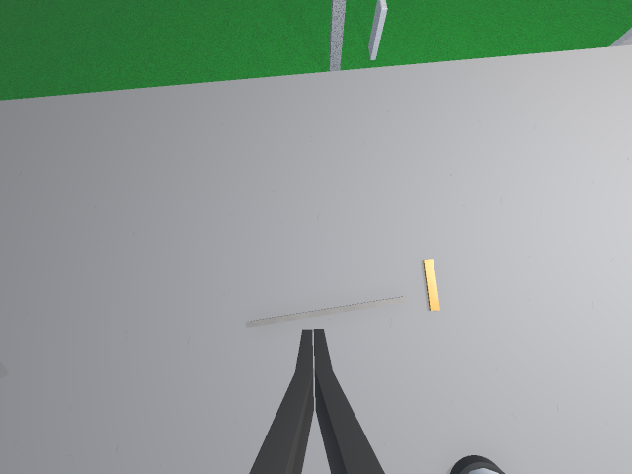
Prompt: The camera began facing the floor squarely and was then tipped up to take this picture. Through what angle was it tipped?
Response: around 13 degrees

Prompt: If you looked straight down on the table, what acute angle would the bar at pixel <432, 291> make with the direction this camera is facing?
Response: around 2 degrees

